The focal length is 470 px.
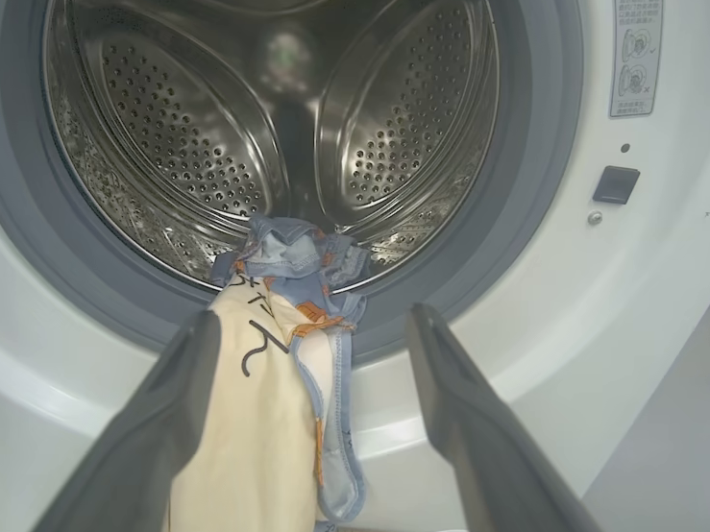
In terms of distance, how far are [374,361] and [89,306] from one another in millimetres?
196

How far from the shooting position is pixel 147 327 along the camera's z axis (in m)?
0.306

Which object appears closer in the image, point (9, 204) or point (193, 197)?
point (9, 204)

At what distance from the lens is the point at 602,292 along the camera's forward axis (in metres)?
0.318

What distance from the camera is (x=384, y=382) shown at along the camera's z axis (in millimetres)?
356

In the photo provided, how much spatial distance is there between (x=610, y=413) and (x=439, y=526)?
19.2cm

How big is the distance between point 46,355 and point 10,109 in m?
0.165

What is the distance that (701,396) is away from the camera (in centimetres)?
88.4

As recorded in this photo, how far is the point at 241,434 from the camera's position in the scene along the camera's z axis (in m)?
0.296

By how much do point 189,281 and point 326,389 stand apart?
145 mm

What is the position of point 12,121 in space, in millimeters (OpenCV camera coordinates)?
(-182, -77, 235)

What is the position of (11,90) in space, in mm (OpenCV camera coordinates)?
(-179, -92, 231)

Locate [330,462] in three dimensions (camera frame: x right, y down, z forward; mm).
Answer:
(-18, 140, 332)

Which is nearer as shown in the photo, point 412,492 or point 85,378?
point 85,378

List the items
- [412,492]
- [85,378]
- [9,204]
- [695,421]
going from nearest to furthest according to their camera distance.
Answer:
[9,204] < [85,378] < [412,492] < [695,421]

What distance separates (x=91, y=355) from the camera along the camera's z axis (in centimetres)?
31.2

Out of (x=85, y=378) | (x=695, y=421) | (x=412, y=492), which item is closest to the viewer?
(x=85, y=378)

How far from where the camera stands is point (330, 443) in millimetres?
327

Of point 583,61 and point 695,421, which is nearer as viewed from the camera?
point 583,61

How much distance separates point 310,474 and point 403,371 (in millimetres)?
99

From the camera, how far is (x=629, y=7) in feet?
0.779

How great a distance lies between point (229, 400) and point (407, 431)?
0.146 m

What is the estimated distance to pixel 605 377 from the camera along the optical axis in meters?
0.350
